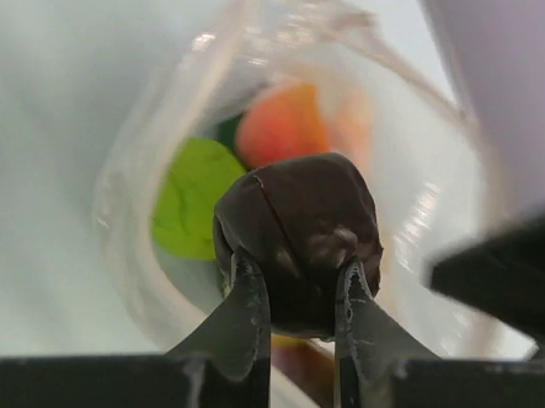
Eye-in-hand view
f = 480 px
(1) The spot at pixel (150, 47) vs the spot at pixel (241, 288): how much deeper into the scene is the first? Round it.
Solution: Close to 21 cm.
(2) Measured from the camera, is the spot at pixel (233, 342) farther than the spot at pixel (228, 3)? Reply YES or NO.
Solution: NO
(3) am i right that the spot at pixel (266, 301) is further from camera than the spot at pixel (43, 290)
Reply YES or NO.
Solution: NO
(4) Depth reading at the spot at pixel (123, 337)? Round it.
Solution: That's 30 cm.
(5) Tell me how far it is between the spot at pixel (266, 301) and the spot at pixel (43, 290). Round it.
Solution: approx 22 cm
